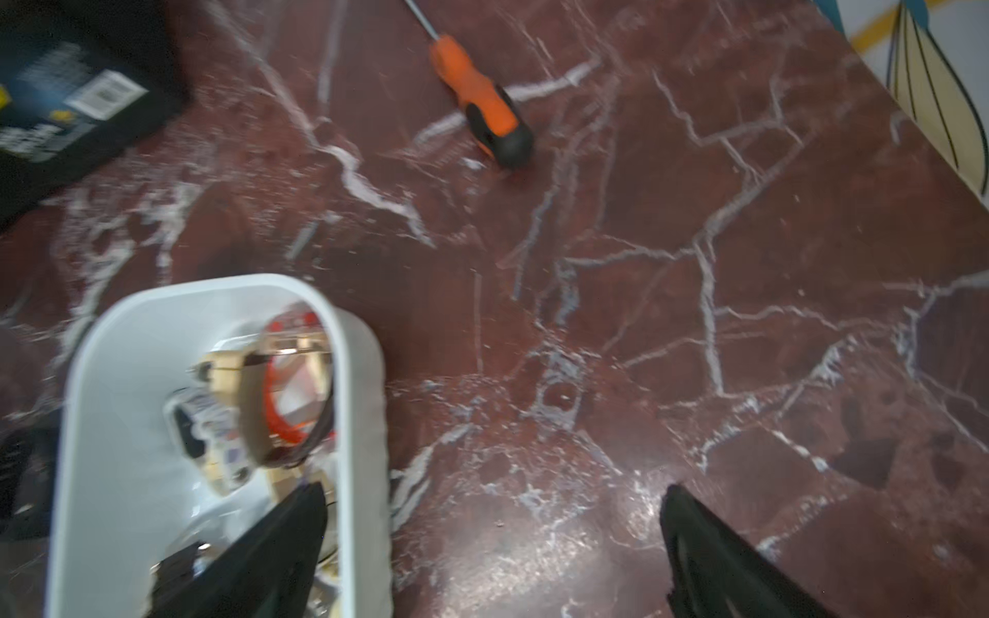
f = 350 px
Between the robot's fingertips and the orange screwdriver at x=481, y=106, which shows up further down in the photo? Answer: The robot's fingertips
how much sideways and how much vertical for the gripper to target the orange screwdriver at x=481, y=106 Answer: Left 0.5 centimetres; up 9.3 centimetres
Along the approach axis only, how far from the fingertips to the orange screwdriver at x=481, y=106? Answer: 17.2 centimetres
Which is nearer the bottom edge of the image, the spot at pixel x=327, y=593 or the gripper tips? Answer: The spot at pixel x=327, y=593
